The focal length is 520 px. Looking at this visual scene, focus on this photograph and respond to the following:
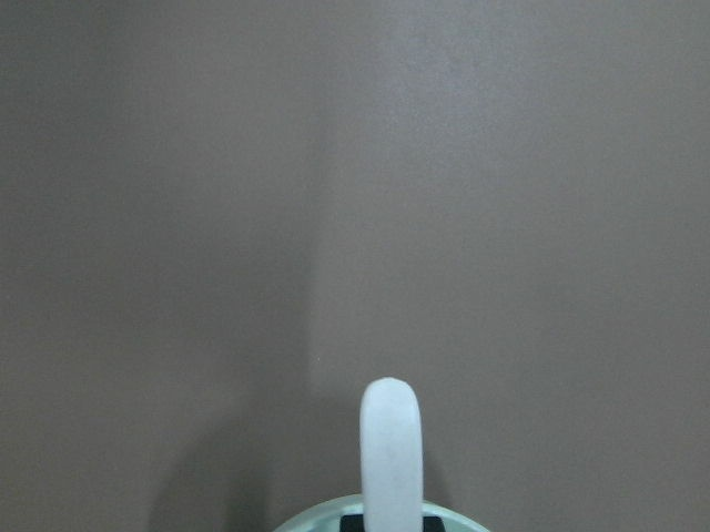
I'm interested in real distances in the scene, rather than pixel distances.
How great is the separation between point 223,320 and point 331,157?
0.298 feet

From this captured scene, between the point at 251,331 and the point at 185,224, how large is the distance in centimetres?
5.6

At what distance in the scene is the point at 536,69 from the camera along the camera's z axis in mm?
270

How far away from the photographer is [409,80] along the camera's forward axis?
25.6cm

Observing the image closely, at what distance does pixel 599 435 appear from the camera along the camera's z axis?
256 mm

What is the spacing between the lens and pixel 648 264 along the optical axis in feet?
0.888

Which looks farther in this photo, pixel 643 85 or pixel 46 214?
pixel 643 85

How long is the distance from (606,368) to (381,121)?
168mm

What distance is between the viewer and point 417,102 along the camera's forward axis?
25.6cm

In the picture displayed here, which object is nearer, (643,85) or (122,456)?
(122,456)

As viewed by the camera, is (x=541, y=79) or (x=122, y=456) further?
(x=541, y=79)

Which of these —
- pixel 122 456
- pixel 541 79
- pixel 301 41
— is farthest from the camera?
pixel 541 79

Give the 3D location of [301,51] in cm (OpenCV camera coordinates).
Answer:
(-2.6, -10.5, 24.8)

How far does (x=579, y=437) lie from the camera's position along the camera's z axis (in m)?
0.254

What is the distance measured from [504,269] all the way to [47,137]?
21.8cm

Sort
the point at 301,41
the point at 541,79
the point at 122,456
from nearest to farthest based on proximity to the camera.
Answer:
the point at 122,456
the point at 301,41
the point at 541,79

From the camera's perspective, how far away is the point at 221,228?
23.3 centimetres

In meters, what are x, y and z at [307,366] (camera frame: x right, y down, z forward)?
(-0.022, 0.044, 0.234)

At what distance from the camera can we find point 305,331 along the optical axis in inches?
9.26

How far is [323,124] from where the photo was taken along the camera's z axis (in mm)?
246

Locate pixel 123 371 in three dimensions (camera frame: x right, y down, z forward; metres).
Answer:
(-0.099, 0.044, 0.220)

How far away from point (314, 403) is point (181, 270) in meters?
0.084

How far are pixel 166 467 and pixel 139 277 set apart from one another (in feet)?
0.269
